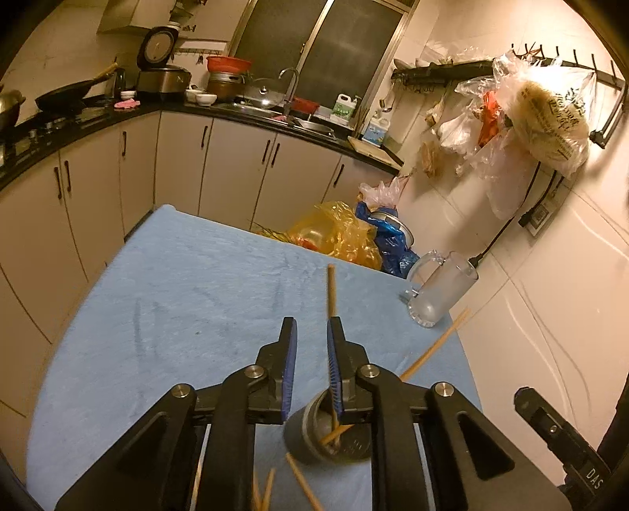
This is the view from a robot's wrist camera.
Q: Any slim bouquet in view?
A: No.
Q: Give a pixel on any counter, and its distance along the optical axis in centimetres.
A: column 157, row 110, 93.9 centimeters
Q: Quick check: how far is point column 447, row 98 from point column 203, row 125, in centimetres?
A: 126.8
